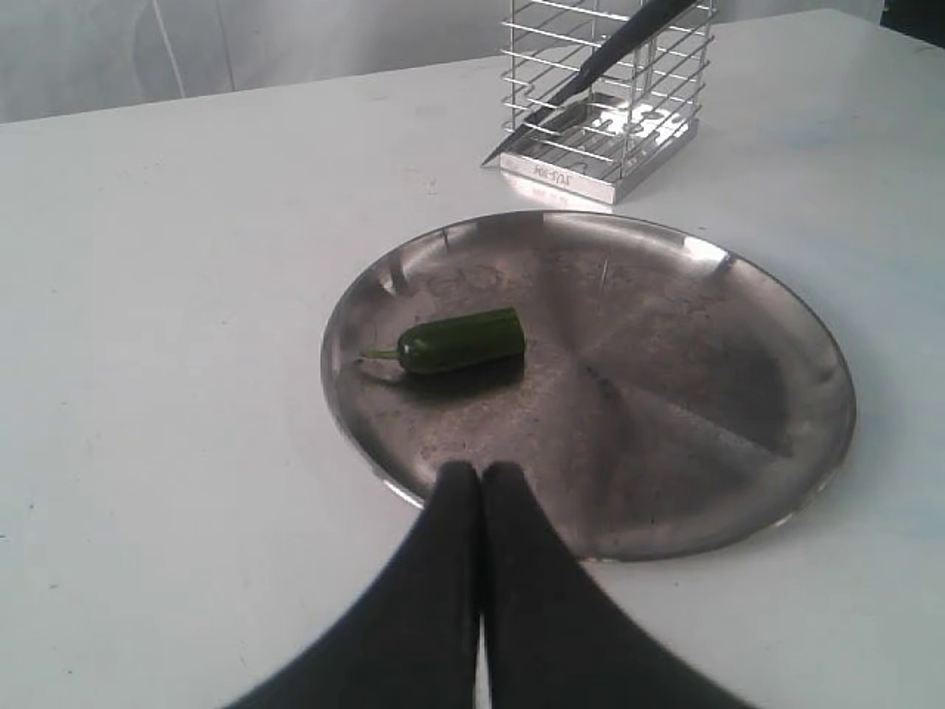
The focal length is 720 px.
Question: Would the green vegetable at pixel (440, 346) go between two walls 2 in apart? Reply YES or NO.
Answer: YES

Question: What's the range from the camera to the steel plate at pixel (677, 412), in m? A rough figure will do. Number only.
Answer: 0.34

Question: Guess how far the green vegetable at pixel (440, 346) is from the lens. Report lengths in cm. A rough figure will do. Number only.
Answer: 35

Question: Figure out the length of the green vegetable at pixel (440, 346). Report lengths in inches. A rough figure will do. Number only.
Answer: 3

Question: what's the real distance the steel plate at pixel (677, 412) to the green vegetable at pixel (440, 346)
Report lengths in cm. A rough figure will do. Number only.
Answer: 12

